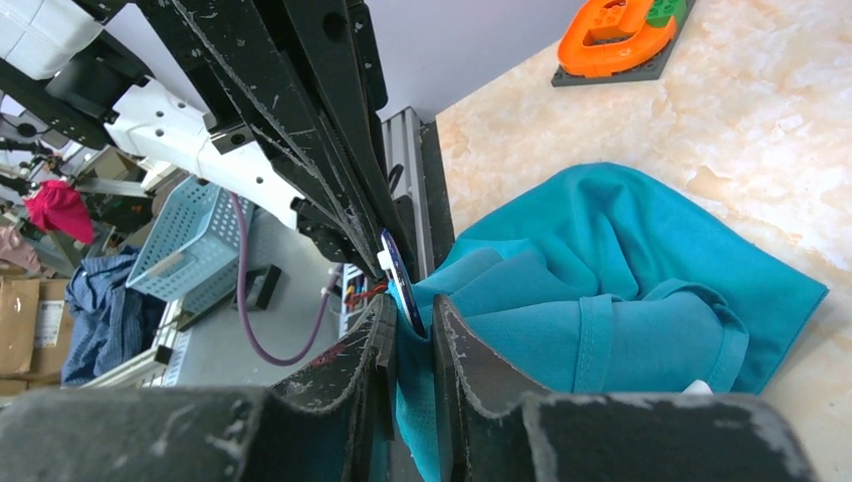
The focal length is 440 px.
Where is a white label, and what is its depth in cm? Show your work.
Position in the image: (48, 321)
Opposite edges: (45, 348), (52, 300)
Size in the image = sqrt((52 - 45)^2 + (348 - 300)^2) = 49 px
True size ≈ 12.7 cm
Distance from the camera = focal length * true size / size in the image = 440 * 12.7 / 49 = 114.0 cm
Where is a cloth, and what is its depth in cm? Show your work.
Position in the image: (578, 263)
Opposite edges: (480, 222), (773, 371)
Size in the image = sqrt((773 - 480)^2 + (371 - 222)^2) = 329 px
True size ≈ 27.8 cm
Distance from the camera = focal length * true size / size in the image = 440 * 27.8 / 329 = 37.2 cm
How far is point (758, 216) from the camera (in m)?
0.333
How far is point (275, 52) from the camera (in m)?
0.130
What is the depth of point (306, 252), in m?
0.661
